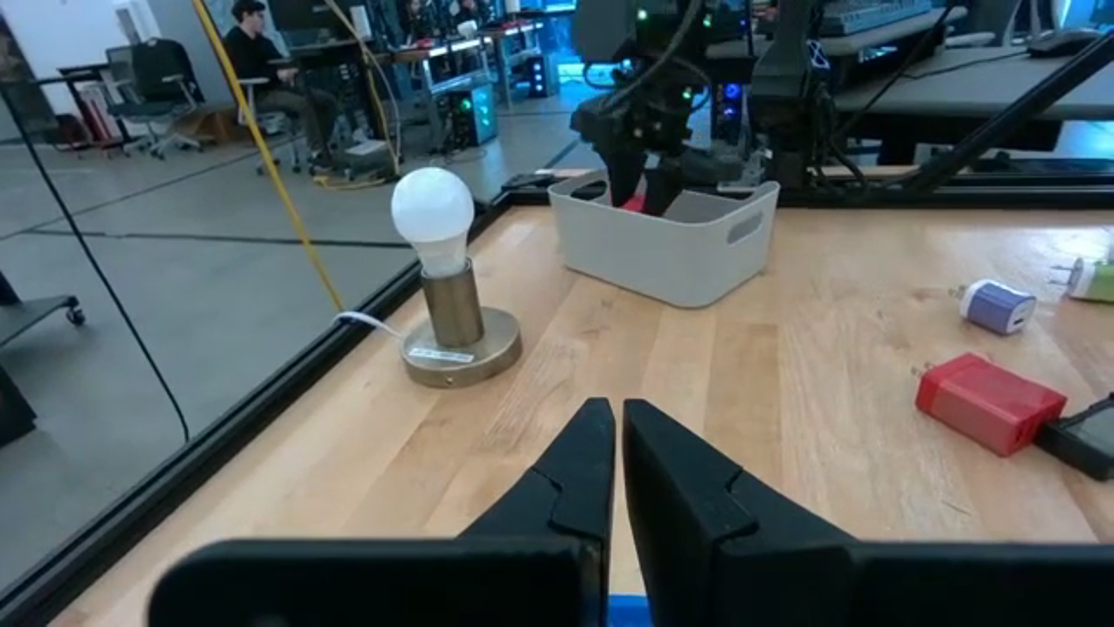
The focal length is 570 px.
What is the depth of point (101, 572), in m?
0.315
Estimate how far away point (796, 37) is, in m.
0.617
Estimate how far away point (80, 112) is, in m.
4.807
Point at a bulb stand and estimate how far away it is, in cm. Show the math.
Position in the image: (462, 347)
Edges: (443, 277), (472, 383)
Apparent size = √((472 - 443)² + (383 - 277)²) = 110 px
Physical size ≈ 8.3 cm
Distance = focal length · physical size / apparent size = 570 · 8.3 / 110 = 43.0 cm
